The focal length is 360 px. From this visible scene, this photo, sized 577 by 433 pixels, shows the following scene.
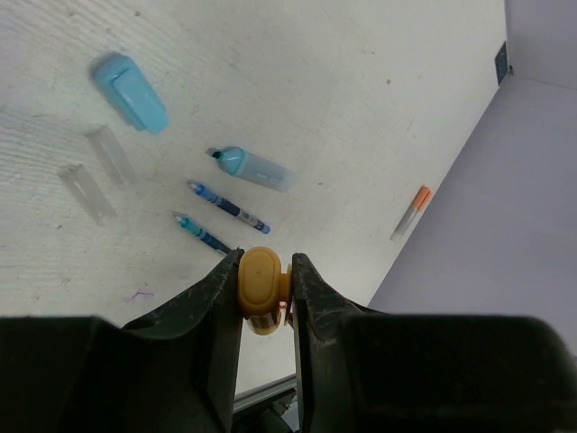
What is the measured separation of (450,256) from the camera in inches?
29.16

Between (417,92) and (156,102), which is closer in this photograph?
(156,102)

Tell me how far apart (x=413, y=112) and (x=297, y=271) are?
440 mm

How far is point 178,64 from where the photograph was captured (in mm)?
226

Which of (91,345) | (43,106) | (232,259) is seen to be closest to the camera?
(91,345)

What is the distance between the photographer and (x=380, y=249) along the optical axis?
2.177ft

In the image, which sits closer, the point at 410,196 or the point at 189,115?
the point at 189,115

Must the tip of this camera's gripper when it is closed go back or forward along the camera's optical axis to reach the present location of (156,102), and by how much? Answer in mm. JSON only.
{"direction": "forward", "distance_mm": 61}

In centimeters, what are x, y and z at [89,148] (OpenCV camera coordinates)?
(-11.7, -4.4, 21.4)

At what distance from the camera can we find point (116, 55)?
0.199m

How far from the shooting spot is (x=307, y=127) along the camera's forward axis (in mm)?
346

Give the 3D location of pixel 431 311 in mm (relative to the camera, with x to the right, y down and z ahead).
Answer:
(319, 196, 751)

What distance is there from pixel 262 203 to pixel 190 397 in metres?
0.294

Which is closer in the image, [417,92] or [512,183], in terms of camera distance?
[417,92]

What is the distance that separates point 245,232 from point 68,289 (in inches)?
6.41

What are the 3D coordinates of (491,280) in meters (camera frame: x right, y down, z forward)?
(0.416, 0.121, 0.694)

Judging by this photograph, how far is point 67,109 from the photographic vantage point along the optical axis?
0.195 meters

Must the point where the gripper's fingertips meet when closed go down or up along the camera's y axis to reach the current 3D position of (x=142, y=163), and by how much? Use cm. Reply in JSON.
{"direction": "up", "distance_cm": 5.6}

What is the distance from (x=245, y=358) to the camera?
19.65 inches

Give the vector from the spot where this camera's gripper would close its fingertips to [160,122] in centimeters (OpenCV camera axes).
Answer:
(-7.0, -7.7, 6.9)

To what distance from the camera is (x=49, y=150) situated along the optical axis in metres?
0.199

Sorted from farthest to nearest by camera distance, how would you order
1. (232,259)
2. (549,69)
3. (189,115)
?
(549,69)
(189,115)
(232,259)

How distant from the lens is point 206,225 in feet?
1.037

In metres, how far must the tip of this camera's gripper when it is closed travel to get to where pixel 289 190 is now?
0.232

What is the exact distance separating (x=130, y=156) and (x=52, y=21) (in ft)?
0.277

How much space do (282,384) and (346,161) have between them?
17.62 inches

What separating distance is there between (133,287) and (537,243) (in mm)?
708
